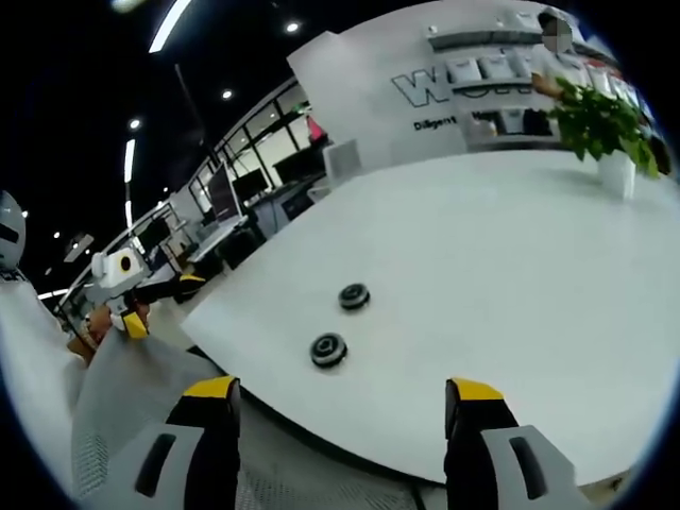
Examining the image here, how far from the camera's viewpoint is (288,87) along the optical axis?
8.141 feet

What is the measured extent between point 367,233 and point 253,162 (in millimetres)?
4105

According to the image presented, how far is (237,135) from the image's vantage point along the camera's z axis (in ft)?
10.942

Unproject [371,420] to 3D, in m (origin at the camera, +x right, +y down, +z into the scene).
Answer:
(0.026, 0.136, 0.170)

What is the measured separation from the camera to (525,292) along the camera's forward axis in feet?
0.657

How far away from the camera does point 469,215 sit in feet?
1.293

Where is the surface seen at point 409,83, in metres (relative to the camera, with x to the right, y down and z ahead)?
(0.698, -1.958, 1.663)

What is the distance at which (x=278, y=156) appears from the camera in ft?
11.168

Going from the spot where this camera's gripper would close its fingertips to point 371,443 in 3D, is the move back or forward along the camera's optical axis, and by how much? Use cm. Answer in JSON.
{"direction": "forward", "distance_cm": 2.4}

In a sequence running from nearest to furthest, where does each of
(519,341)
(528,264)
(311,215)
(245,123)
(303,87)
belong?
(519,341)
(528,264)
(311,215)
(303,87)
(245,123)

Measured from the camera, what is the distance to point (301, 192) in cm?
222.2

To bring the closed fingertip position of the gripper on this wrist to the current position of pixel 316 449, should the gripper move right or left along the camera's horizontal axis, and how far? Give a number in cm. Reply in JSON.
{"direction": "left", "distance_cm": 3.0}

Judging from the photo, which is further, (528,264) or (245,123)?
(245,123)

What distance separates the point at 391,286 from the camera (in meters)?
0.316

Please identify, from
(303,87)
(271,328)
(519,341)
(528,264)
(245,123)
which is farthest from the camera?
(245,123)

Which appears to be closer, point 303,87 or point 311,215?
point 311,215

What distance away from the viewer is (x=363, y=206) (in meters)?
0.678

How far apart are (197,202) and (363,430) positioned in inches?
218.80

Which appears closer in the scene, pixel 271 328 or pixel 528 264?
pixel 528 264

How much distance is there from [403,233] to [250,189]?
2.653 m

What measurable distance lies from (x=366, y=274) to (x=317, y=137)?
7.987ft

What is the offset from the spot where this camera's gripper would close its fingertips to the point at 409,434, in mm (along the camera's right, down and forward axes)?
(52, 75, 19)

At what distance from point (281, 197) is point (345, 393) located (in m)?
2.213

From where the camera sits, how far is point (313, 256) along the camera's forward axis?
50.7 centimetres

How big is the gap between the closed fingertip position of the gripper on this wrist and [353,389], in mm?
99

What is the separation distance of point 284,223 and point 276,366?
2.136m

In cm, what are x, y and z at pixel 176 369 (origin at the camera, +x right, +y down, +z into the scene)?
(-25.9, 15.5, 25.5)
